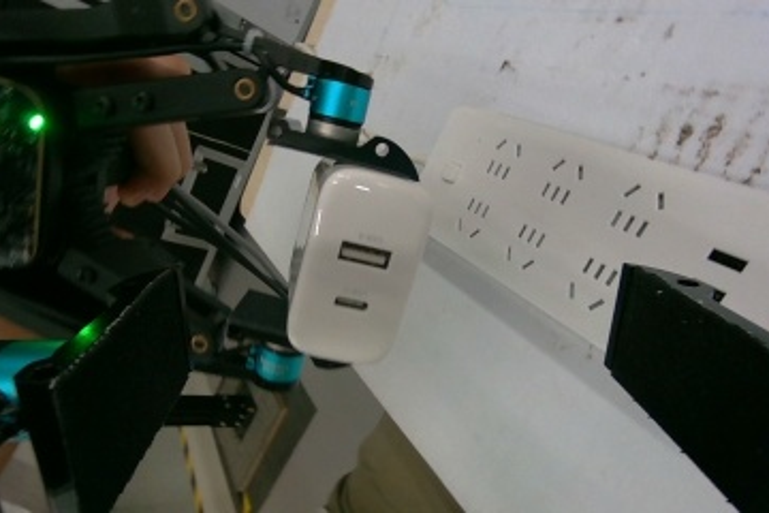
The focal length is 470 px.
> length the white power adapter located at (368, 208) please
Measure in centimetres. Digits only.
4.1
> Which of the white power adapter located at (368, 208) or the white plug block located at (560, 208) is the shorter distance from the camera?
white power adapter
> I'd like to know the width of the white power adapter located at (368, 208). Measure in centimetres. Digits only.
2.3
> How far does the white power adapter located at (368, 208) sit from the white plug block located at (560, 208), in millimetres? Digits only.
185
